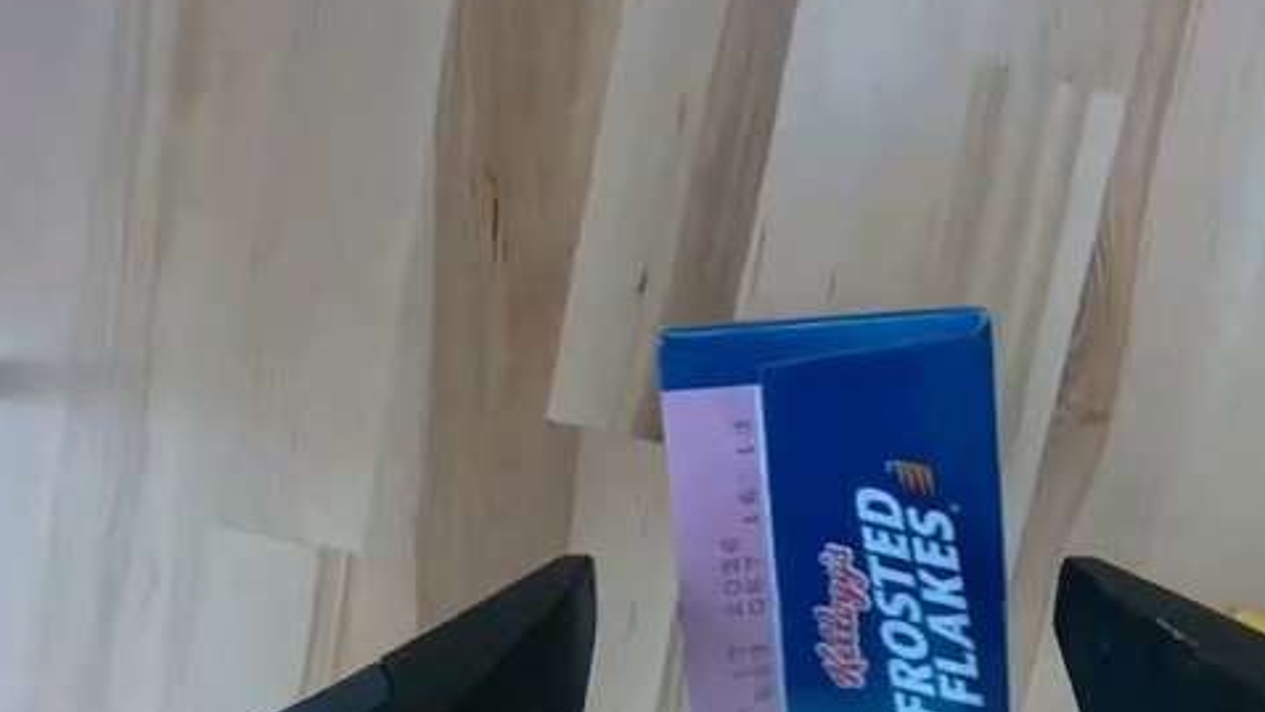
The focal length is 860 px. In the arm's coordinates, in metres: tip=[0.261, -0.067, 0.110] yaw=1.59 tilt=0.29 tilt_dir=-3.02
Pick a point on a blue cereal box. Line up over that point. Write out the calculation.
Blue cereal box: pixel (827, 414)
Going straight down, the gripper lands at: (838, 598)
Offset right in the image ≈ -0.002 m
Offset up in the image ≈ 0.024 m
Image right, in the arm's axes = (cos(yaw), sin(yaw)) = (cos(1.59), sin(1.59)) = (-0.019, 1.000)
Image up, in the arm's axes = (-sin(yaw), cos(yaw)) = (-1.000, -0.019)
Move = offset right × image right + offset up × image up = -0.002 × (-0.019, 1.000) + 0.024 × (-1.000, -0.019) = (-0.024, -0.002) m
Goal = tip + move = (0.261, -0.067) + (-0.024, -0.002) = (0.237, -0.069) m
Distance to move = √((-0.024)² + (-0.002)²) = 0.024 m
Lined up to begin with (within 0.02 m)? 0.024 ≥ 0.02, so no
